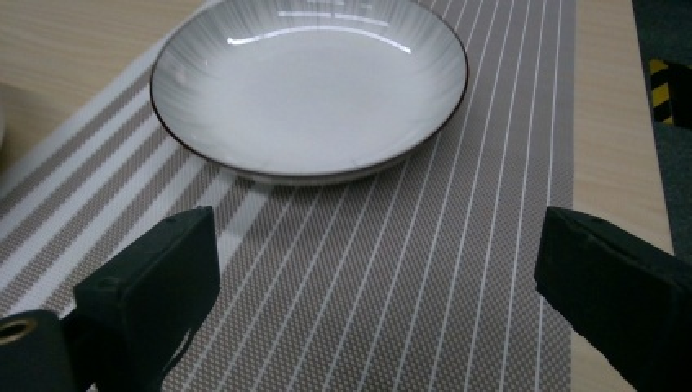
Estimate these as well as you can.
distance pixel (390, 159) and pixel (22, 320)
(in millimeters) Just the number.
137
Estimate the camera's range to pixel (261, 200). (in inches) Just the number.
7.4
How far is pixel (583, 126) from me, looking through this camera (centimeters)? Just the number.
21.6
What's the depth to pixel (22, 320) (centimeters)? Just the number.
5.1
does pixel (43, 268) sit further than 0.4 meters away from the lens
No.
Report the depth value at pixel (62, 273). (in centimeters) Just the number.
16.6
